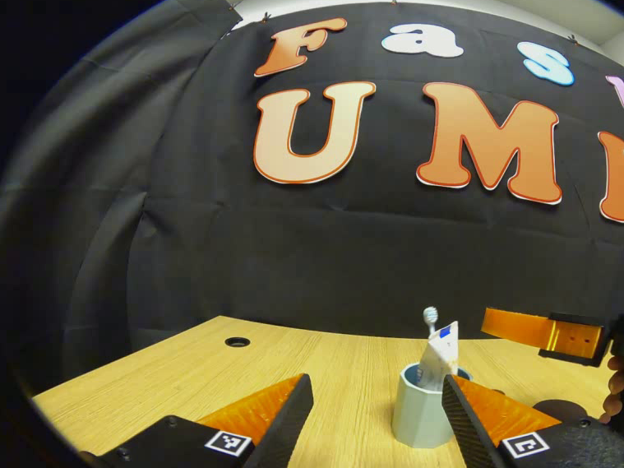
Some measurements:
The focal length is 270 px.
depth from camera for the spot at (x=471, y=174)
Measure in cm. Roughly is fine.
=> approximately 51 centimetres
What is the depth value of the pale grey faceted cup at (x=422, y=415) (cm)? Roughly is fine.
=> approximately 19 centimetres
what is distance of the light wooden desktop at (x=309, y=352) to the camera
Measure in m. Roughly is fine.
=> approximately 0.49 metres
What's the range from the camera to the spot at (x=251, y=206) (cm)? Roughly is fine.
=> approximately 68 centimetres
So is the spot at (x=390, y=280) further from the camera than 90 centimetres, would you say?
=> no
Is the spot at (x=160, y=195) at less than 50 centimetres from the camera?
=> no
